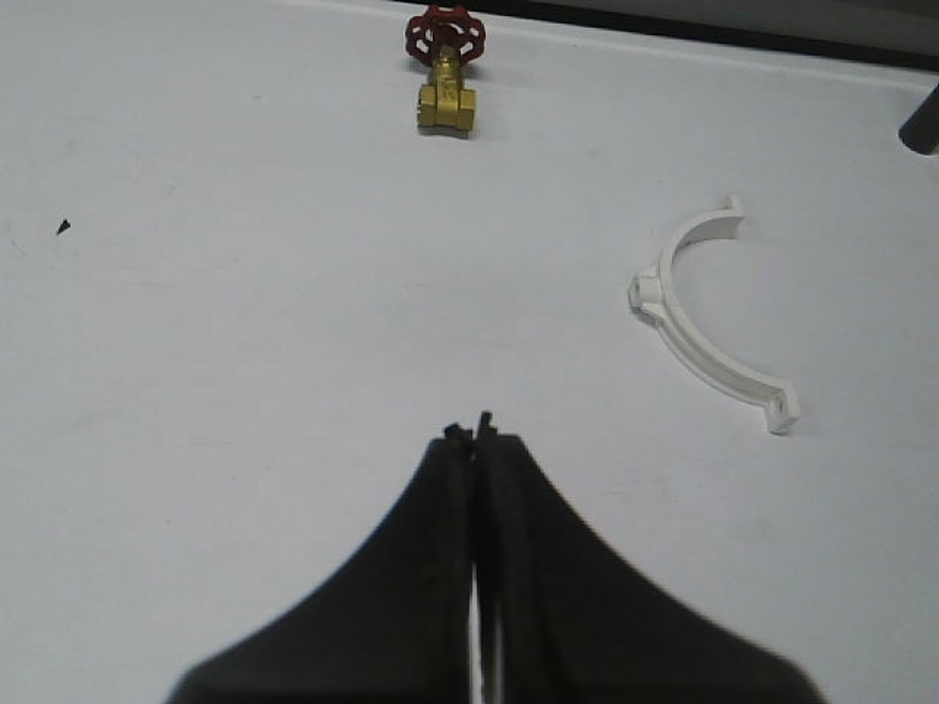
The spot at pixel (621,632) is 9.7 inches above the table.
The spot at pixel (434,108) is 0.7 inches above the table.
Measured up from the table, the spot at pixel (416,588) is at 9.3 inches.
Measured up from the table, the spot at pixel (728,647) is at 9.8 inches.
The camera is 12.3 inches above the table.
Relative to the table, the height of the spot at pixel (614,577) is 9.3 inches.
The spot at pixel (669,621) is 9.6 inches above the table.
